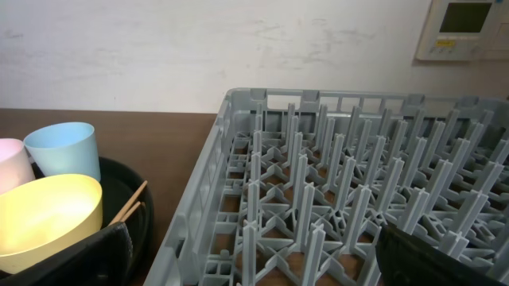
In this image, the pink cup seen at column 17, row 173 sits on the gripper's left.
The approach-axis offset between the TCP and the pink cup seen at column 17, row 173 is 18.4 cm.
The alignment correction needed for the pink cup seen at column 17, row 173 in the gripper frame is 27.7 cm left and 8.7 cm down.
